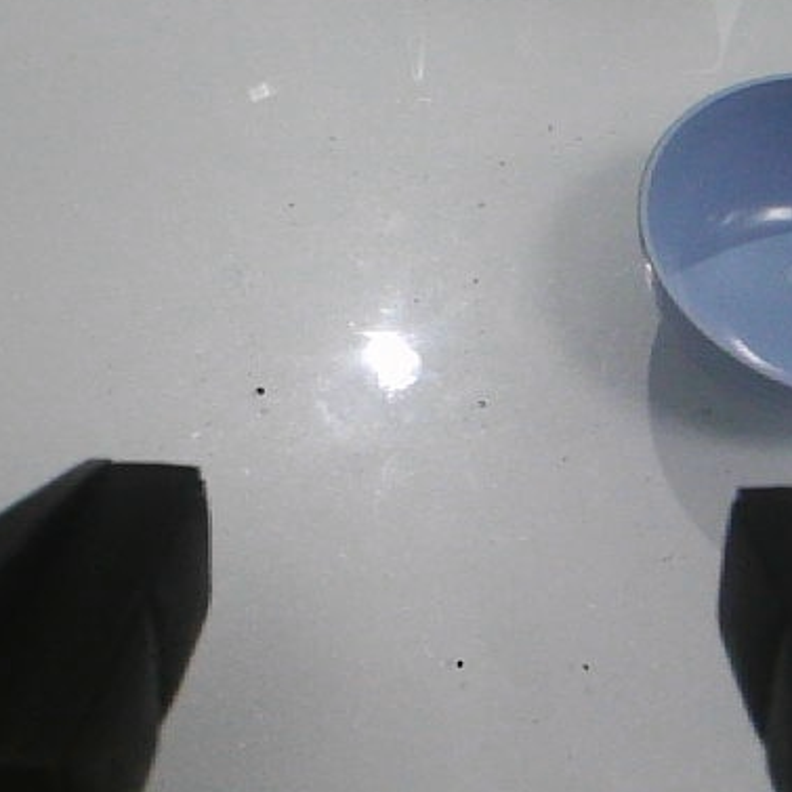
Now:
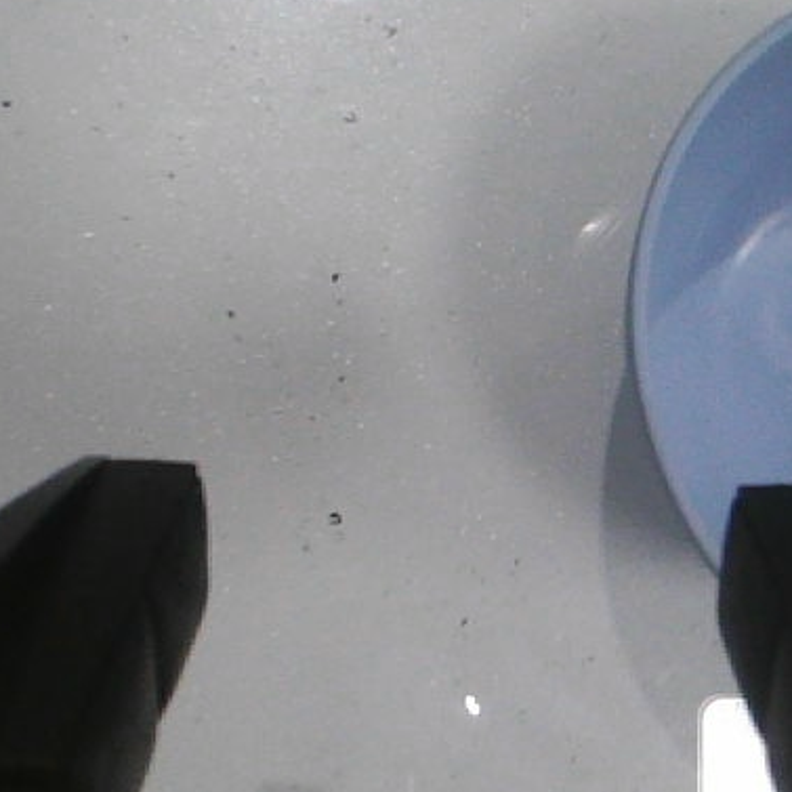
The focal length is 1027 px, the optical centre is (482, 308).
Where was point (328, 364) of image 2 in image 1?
[474, 325]
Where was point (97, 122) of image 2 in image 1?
[341, 213]
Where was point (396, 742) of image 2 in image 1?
[527, 529]
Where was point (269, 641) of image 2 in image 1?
[445, 472]
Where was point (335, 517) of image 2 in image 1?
[482, 405]
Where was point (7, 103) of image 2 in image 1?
[292, 206]
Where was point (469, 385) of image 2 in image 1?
[560, 334]
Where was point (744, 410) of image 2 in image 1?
[734, 343]
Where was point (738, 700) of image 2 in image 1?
hidden
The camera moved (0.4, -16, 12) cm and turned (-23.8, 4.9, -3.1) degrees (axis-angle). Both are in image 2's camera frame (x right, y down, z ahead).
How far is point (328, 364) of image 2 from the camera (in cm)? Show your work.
Match in image 1: (474, 325)
Lens distortion: small
With the camera's turn undone = (474, 325) rotated by (23.8, -4.9, 3.1) degrees = (392, -129)
Shift in y = -129 - 364 = -493 px
Pixels from centre = -129 - 308 = -437 px
Depth = (focal length × move down - pixels from centre × move ahead) / shift = (1027 × (-16) - (-437) × 12) / (-493) = (-16432 - (-5244)) / (-493) = -11188 / (-493) = 22.7 cm
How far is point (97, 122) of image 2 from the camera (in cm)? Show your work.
Match in image 1: (341, 213)
Lens distortion: small
With the camera's turn undone = (341, 213) rotated by (23.8, -4.9, 3.1) degrees = (241, -281)
Shift in y = -281 - 122 = -403 px
Pixels from centre = -281 - 308 = -589 px
Depth = (focal length × move down - pixels from centre × move ahead) / shift = (1027 × (-16) - (-589) × 12) / (-403) = (-16432 - (-7068)) / (-403) = -9364 / (-403) = 23.2 cm
